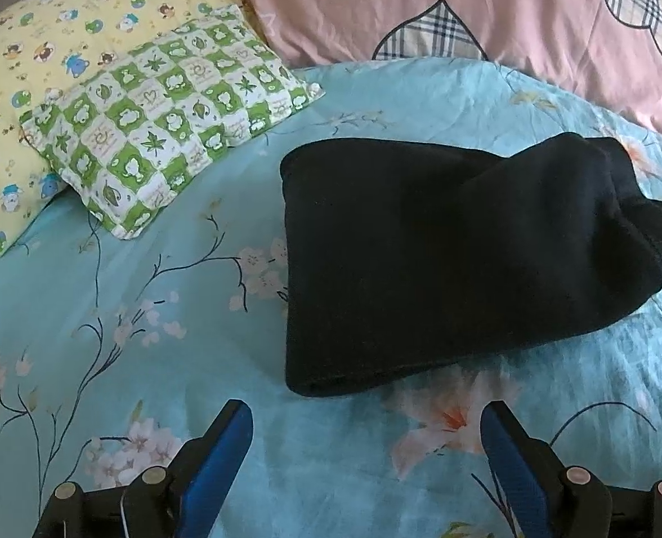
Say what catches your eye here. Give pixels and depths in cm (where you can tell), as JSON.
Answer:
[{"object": "black pants", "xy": [447, 259], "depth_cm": 16.3}, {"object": "turquoise floral bedsheet", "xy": [92, 327], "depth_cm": 22.4}, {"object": "yellow cartoon pillow", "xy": [8, 85]}, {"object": "green checked pillow", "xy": [165, 119], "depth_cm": 34.3}]

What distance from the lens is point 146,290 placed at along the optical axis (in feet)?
0.80

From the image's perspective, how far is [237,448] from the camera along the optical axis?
0.10m

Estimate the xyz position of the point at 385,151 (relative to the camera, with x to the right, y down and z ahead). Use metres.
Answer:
(0.032, -0.073, 0.206)

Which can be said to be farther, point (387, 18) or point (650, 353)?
point (387, 18)

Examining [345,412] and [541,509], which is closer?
[541,509]

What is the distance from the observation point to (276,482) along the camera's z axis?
0.14m

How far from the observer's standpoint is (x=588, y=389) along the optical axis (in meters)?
0.14

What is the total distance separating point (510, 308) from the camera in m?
0.14

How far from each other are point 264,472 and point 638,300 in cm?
21.0

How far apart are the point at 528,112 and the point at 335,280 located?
0.41 m

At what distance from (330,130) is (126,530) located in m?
0.42

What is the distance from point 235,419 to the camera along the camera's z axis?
0.10 metres

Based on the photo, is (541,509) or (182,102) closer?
(541,509)

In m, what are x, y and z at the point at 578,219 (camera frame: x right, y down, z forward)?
(0.137, -0.032, 0.157)

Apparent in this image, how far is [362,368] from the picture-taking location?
0.14 m

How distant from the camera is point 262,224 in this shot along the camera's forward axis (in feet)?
0.93

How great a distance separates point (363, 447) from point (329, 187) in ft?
0.45
